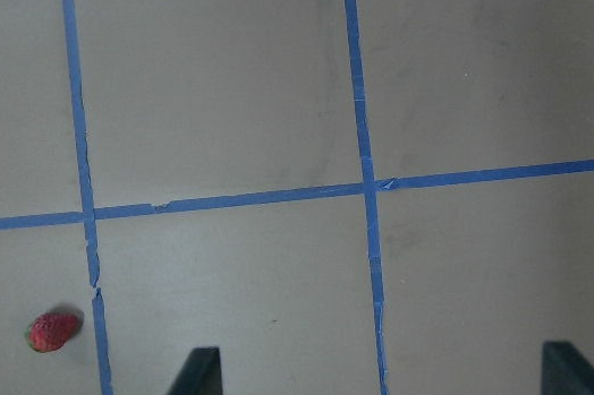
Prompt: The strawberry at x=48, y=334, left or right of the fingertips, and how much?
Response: From here, 251 millimeters left.

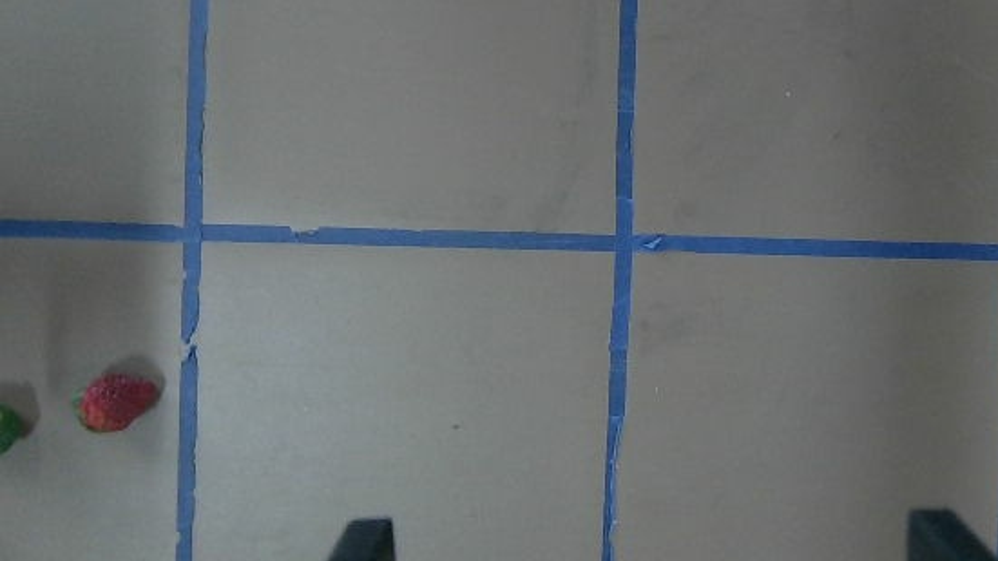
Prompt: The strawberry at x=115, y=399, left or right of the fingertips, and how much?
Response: From here, 265 millimeters left.

